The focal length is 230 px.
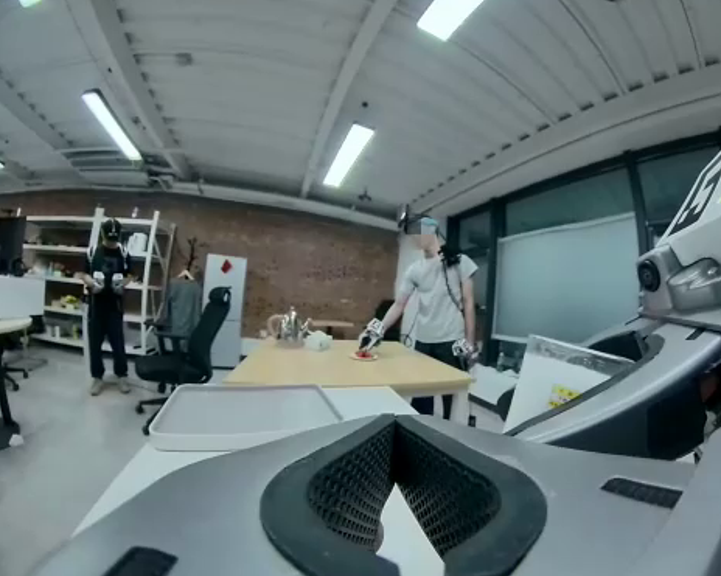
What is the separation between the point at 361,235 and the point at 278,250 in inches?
57.72

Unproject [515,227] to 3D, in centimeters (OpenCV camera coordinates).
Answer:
(189.2, -78.0, 251.4)

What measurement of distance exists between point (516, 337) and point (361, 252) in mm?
2905

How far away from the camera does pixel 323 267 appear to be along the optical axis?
13.148ft

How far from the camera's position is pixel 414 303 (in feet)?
12.501

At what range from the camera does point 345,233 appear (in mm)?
4168

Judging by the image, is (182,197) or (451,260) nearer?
(451,260)

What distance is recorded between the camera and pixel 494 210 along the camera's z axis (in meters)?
2.661

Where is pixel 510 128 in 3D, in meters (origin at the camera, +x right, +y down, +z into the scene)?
(1.410, -1.604, 1.785)

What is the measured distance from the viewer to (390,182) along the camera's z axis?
3349 mm

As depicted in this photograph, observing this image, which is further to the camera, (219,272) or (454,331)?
(219,272)

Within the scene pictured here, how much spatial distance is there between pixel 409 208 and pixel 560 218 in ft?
8.251

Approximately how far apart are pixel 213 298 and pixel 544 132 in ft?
11.212

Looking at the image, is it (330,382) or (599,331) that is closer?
(330,382)

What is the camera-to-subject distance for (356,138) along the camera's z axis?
196.3cm

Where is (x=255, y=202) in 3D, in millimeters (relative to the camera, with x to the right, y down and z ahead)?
(-1618, -1306, 3436)

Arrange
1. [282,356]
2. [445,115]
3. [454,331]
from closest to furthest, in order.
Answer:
[282,356]
[454,331]
[445,115]

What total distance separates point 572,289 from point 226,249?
4.516 metres

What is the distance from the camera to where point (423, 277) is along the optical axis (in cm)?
150.6

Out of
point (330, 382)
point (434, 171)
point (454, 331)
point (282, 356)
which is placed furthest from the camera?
point (434, 171)

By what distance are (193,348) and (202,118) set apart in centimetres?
238.8

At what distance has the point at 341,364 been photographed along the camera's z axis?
1077 mm

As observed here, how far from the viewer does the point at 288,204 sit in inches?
139.72
